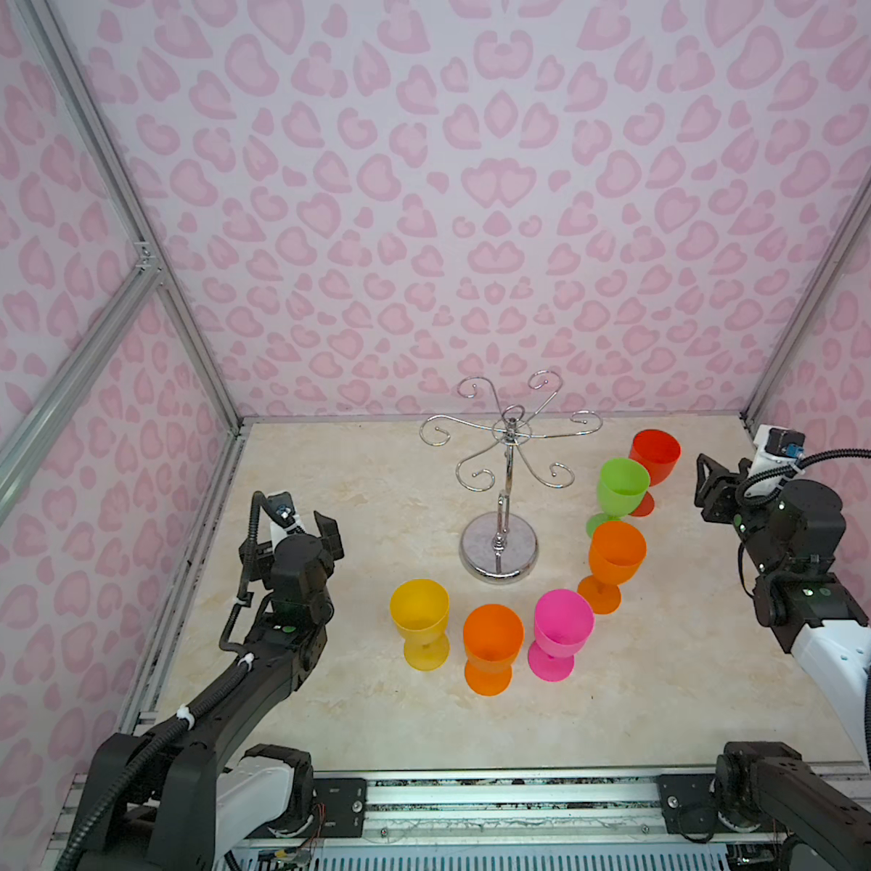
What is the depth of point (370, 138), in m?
0.834
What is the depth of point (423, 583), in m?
0.785
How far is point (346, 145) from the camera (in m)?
0.844
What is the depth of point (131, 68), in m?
0.757
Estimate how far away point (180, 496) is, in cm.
107.3
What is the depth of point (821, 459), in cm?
61.8
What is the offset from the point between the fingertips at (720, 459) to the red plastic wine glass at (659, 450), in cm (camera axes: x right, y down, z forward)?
-2.3, -1.7, 17.9
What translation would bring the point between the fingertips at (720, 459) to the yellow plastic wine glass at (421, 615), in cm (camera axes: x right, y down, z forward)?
-43.3, 23.9, 5.4
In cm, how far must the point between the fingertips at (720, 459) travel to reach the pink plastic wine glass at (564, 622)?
32.4
